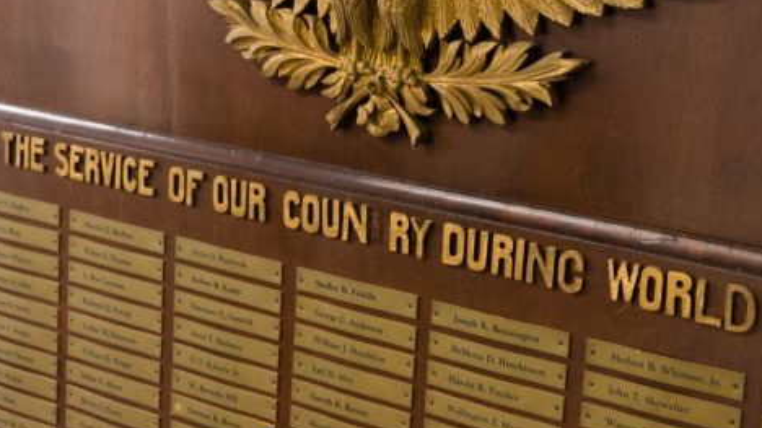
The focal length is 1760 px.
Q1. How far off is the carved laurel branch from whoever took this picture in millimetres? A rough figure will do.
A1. Approximately 770 mm

